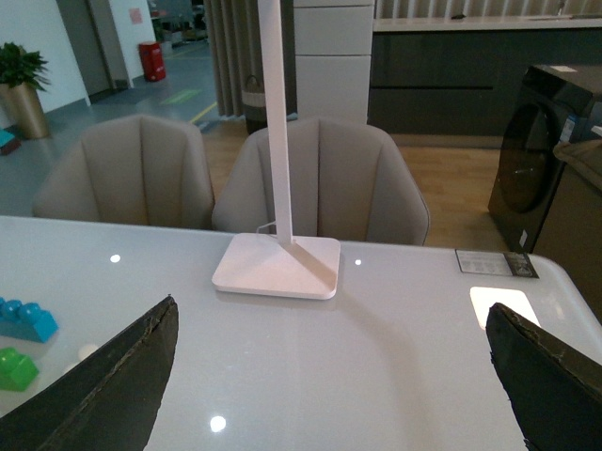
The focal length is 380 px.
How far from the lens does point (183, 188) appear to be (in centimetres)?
99.0

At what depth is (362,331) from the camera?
58.6 centimetres

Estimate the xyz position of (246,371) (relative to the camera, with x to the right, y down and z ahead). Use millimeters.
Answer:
(-77, 200, 526)

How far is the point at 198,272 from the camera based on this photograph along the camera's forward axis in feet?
2.357

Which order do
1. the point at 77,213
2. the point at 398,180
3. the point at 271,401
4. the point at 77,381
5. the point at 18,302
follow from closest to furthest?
the point at 77,381
the point at 271,401
the point at 18,302
the point at 398,180
the point at 77,213

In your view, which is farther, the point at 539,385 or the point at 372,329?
the point at 372,329

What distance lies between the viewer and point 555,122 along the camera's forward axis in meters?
1.644

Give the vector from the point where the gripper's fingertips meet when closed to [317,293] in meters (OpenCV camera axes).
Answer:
(0.019, 0.085, 0.531)

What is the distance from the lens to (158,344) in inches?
3.37

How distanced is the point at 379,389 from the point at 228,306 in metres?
0.280

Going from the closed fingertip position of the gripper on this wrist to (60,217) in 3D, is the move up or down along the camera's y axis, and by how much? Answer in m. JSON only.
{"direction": "up", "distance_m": 0.055}

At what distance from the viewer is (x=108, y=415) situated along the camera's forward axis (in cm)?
6.9

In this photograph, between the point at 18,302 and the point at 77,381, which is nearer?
the point at 77,381

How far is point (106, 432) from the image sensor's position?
0.227 feet

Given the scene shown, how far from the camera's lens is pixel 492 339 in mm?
98

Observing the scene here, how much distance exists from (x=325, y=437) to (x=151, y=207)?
2.696ft

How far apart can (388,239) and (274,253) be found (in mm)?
329

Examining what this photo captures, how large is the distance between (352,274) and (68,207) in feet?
2.536

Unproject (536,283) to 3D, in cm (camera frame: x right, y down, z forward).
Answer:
(42.3, 9.6, 66.8)

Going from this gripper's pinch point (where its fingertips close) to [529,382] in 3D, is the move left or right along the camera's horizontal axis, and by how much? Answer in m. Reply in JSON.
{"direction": "right", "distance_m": 0.043}

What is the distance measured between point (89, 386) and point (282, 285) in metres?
0.588

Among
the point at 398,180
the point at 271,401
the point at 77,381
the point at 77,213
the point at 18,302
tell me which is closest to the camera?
the point at 77,381

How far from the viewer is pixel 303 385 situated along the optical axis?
0.507 m

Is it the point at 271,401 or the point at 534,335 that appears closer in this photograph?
the point at 534,335

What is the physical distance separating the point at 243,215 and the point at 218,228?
0.218 ft

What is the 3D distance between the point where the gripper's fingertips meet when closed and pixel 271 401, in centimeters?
44.0

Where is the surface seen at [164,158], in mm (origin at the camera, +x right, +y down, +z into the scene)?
(-365, -191, 994)
